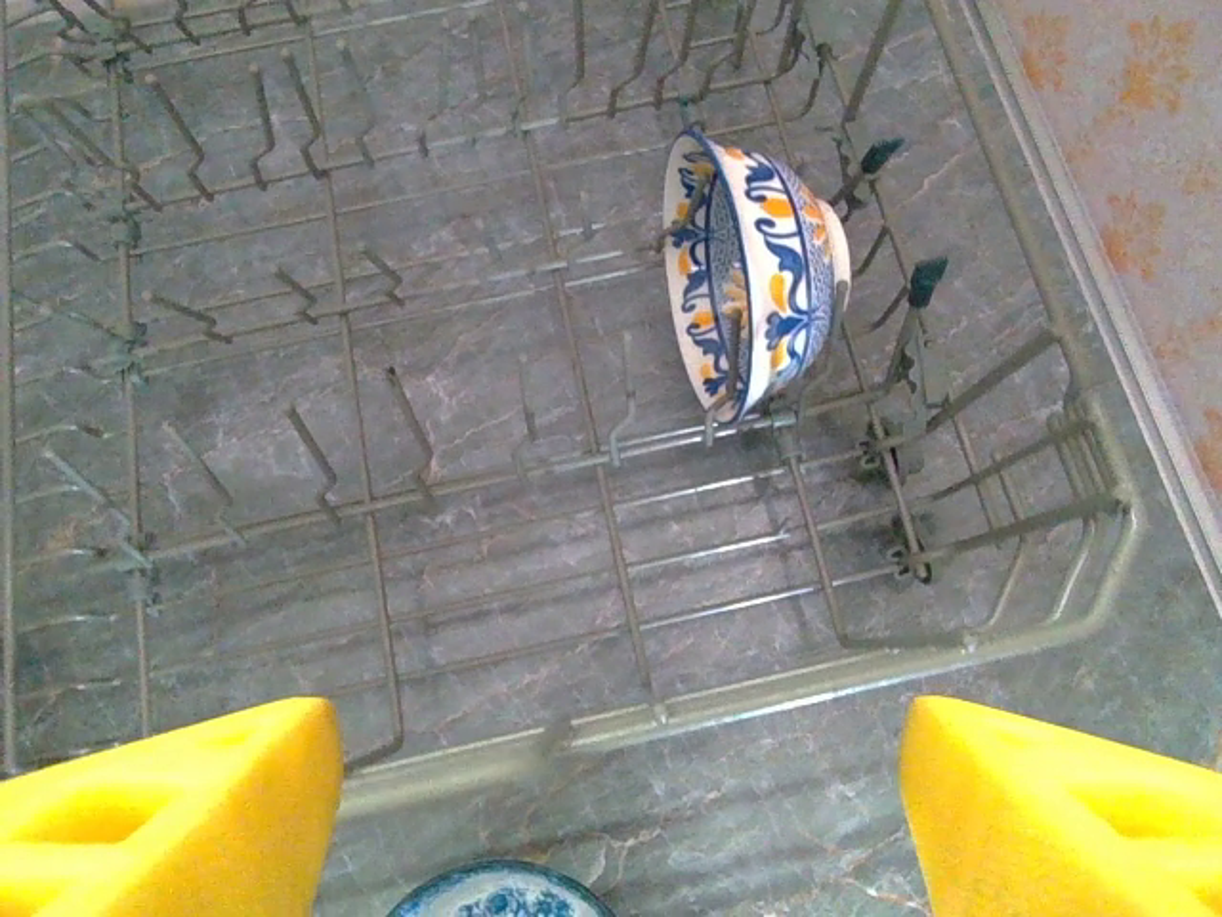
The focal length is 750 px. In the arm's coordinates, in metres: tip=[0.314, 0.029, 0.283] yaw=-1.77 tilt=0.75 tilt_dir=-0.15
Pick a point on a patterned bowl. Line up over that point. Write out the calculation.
Patterned bowl: pixel (757, 256)
Going straight down, the gripper lands at: (648, 693)
Error right in the picture ≈ 0.042 m
Error up in the picture ≈ 0.146 m
Picture right, in the arm's axes = (cos(yaw), sin(yaw)) = (cos(-1.77), sin(-1.77)) = (-0.198, -0.980)
Picture up, in the arm's axes = (-sin(yaw), cos(yaw)) = (0.980, -0.198)
Move = error right × picture right + error up × picture up = 0.042 × (-0.198, -0.980) + 0.146 × (0.980, -0.198) = (0.135, -0.070) m
Goal = tip + move = (0.314, 0.029) + (0.135, -0.070) = (0.449, -0.041) m
Distance to move = √(0.135² + (-0.070)²) = 0.152 m
Already lined up (within 0.02 m)? 0.152 ≥ 0.02, so no
